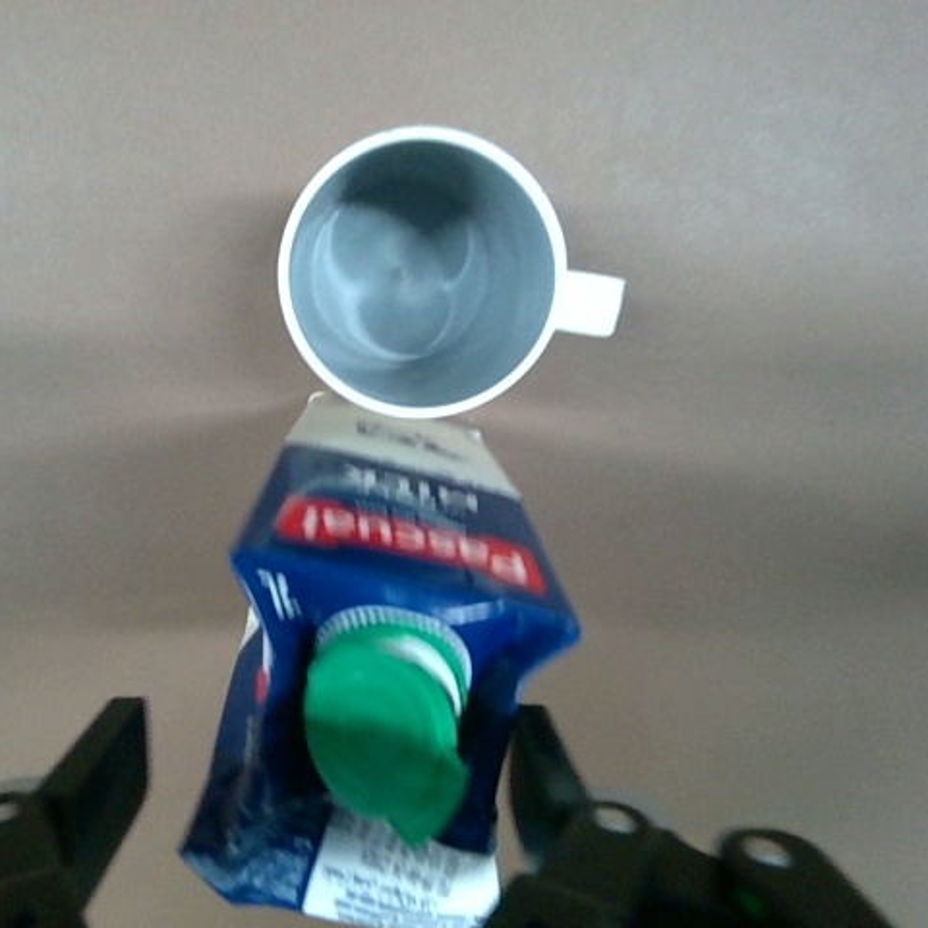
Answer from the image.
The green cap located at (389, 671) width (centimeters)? about 2.7 centimeters
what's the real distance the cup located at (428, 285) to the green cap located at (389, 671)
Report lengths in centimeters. about 21.0 centimeters
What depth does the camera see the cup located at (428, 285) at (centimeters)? about 30.5 centimeters
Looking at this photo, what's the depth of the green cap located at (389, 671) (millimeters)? about 127 millimeters
